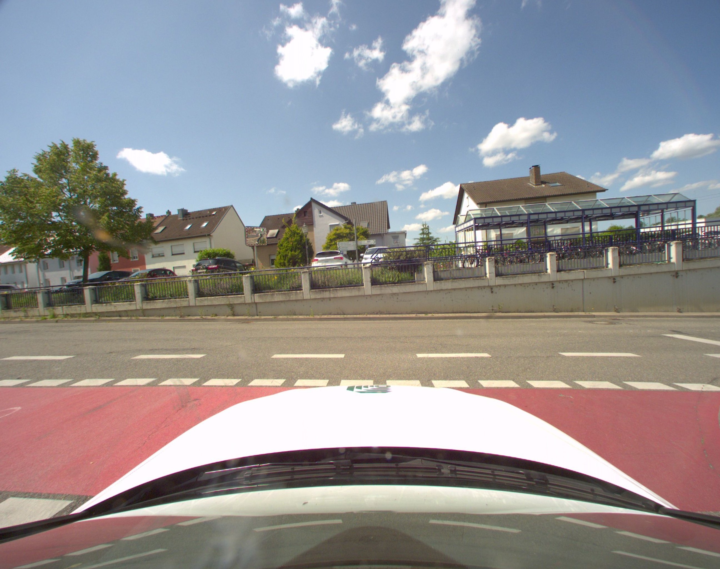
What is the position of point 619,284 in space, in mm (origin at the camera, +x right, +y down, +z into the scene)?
(10589, 83, 11220)

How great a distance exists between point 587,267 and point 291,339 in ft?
39.7

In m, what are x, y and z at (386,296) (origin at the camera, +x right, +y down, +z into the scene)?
(0.90, 0.55, 11.30)

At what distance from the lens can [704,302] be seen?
11.2 m

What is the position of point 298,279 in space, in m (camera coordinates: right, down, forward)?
(-2.85, -0.16, 11.55)

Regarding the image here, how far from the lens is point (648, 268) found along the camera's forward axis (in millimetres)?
11063

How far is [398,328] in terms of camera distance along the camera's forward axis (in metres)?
8.76

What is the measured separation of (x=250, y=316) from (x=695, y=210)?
2216 centimetres

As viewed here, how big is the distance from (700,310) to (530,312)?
23.4ft

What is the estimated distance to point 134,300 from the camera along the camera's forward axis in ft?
39.8

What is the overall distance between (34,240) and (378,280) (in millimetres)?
17539

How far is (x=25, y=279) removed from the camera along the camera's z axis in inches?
1778

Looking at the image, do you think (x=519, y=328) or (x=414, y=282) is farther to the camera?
(x=414, y=282)

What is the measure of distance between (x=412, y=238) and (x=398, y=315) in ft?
148

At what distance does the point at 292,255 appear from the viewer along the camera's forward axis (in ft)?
87.2

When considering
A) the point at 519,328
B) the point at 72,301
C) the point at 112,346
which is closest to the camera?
the point at 112,346

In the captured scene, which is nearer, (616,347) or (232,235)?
(616,347)

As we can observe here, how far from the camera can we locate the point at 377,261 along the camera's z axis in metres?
11.3

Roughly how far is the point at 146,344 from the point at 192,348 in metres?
1.61

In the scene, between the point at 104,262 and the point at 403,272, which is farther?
the point at 104,262

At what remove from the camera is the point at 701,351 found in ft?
19.0

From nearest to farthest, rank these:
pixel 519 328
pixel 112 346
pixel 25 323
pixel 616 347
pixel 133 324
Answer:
pixel 616 347
pixel 112 346
pixel 519 328
pixel 133 324
pixel 25 323

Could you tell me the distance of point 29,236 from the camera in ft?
42.9
